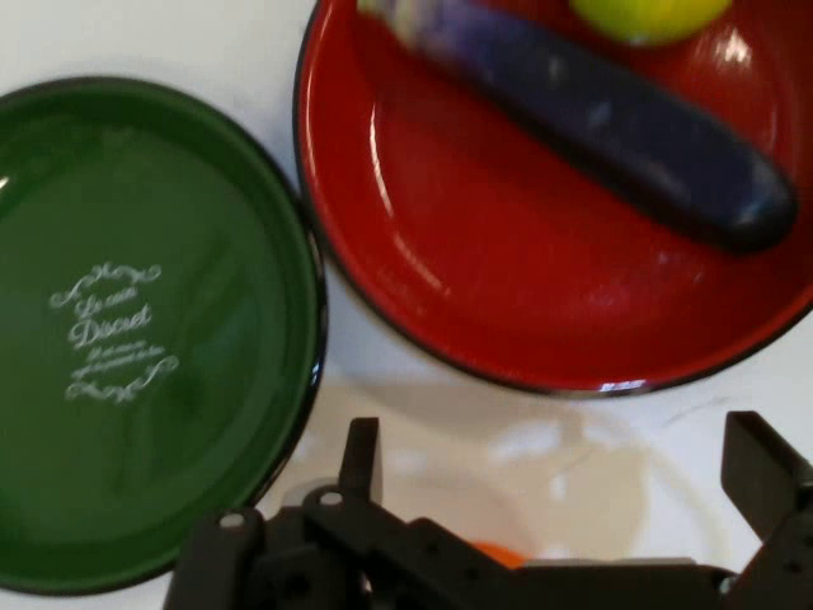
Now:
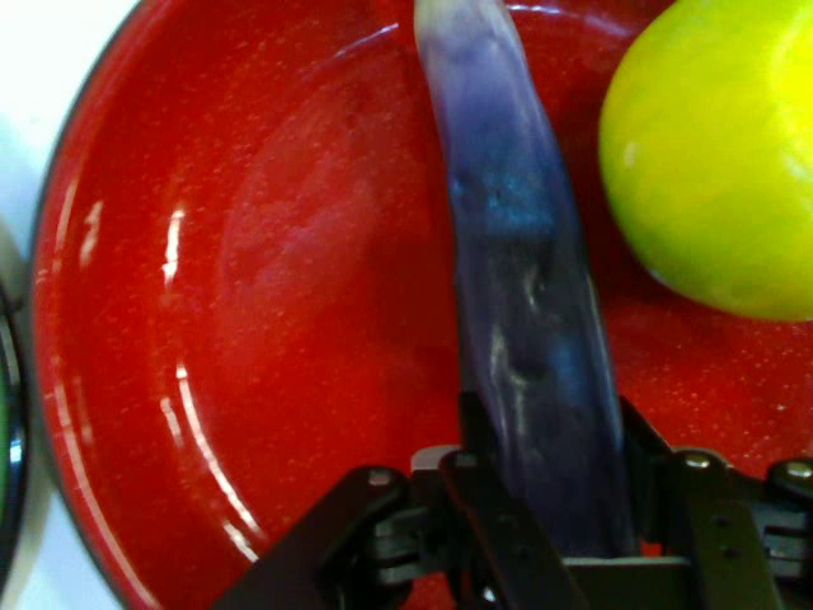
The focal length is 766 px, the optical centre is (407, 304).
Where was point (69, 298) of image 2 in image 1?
[324, 171]
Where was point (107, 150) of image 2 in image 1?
[324, 85]
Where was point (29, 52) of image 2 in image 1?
[249, 58]
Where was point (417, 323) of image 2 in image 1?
[523, 147]
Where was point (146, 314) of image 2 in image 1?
[362, 182]
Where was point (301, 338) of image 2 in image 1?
[455, 175]
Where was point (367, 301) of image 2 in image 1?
[489, 143]
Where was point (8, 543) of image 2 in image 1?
[324, 319]
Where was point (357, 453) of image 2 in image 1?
[508, 232]
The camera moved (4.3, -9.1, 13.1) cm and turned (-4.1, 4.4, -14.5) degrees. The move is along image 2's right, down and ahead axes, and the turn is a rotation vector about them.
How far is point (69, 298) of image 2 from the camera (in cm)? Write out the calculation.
In image 1: (324, 171)
Lens distortion: small
Without the rotation = (324, 171) rotated by (4.1, -4.4, 14.5) degrees = (307, 88)
Shift in x = 307 - 69 = 238 px
Pixels from centre = 307 - 407 = -100 px
Depth = (focal length * move right - pixels from centre * move ahead) / shift = (766 * 4.3 - (-100) * 13.1) / 238 = (3293.8 - (-1310)) / 238 = 4603.8 / 238 = 19.3 cm
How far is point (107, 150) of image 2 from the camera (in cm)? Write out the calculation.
In image 1: (324, 85)
Lens distortion: small
Without the rotation = (324, 85) rotated by (4.1, -4.4, 14.5) degrees = (328, 1)
Shift in x = 328 - 107 = 221 px
Pixels from centre = 328 - 407 = -79 px
Depth = (focal length * move right - pixels from centre * move ahead) / shift = (766 * 4.3 - (-79) * 13.1) / 221 = (3293.8 - (-1034.9)) / 221 = 4328.7 / 221 = 19.6 cm
